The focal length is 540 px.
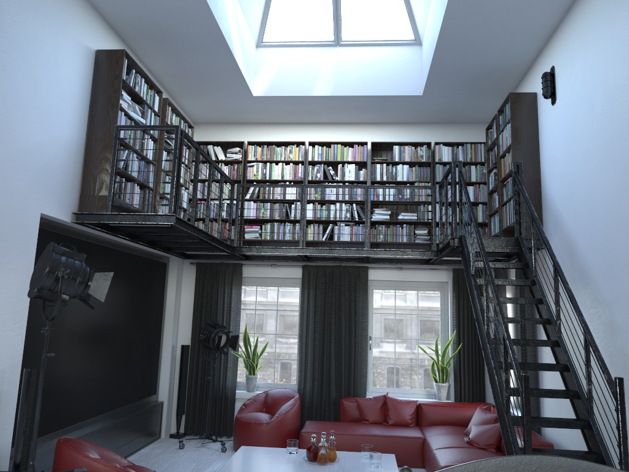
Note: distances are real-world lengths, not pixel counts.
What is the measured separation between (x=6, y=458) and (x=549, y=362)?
15.9 feet

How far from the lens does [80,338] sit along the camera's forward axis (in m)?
5.32

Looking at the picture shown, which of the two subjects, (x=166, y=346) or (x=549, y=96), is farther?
(x=166, y=346)

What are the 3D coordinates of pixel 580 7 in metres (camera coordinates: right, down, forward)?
(2.33, -1.81, 4.77)

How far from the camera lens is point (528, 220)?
5246 millimetres

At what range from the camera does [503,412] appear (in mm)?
3894

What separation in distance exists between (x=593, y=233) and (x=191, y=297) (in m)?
5.42

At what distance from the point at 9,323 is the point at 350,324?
4.47m

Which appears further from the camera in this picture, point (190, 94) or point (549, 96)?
point (190, 94)

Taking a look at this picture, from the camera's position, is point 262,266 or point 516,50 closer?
point 516,50

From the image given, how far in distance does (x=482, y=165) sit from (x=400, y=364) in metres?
3.03

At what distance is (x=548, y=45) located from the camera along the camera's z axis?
5607 millimetres

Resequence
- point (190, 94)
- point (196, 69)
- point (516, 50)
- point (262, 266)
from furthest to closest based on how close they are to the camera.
point (262, 266) > point (190, 94) > point (196, 69) > point (516, 50)

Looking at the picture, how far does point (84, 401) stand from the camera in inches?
213

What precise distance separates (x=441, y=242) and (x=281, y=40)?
3417mm

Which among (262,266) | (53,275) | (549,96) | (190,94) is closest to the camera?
(53,275)

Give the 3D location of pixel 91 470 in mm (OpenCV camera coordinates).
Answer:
(-1558, 1792, 3808)

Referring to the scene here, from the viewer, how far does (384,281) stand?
7.82m

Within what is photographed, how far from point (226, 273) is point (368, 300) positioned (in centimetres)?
206

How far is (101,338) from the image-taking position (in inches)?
226

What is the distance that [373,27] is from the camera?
23.2ft

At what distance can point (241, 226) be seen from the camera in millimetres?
7869

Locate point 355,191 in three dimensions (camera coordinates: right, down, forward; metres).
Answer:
(0.58, -0.32, 7.70)
